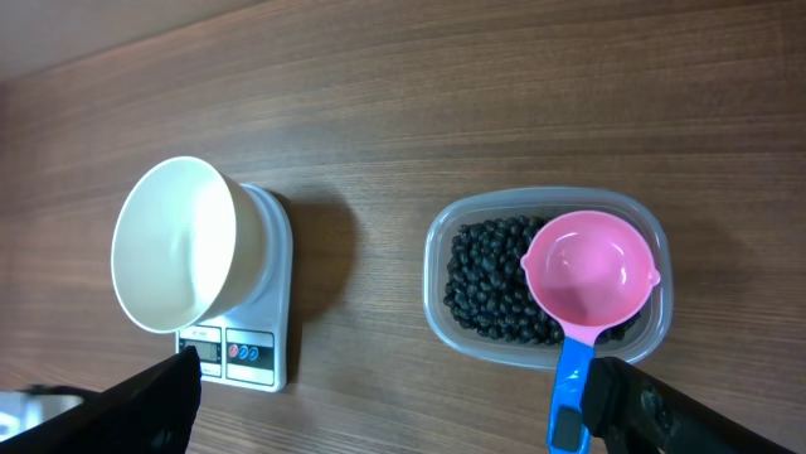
Could the gripper sweep through the whole left half of the photo and hit the part of the bowl seen at (176, 240)? Answer: yes
To tow the pink scoop seen at (590, 267) toward the nearer side edge of the picture, do you pull it left? Answer: no
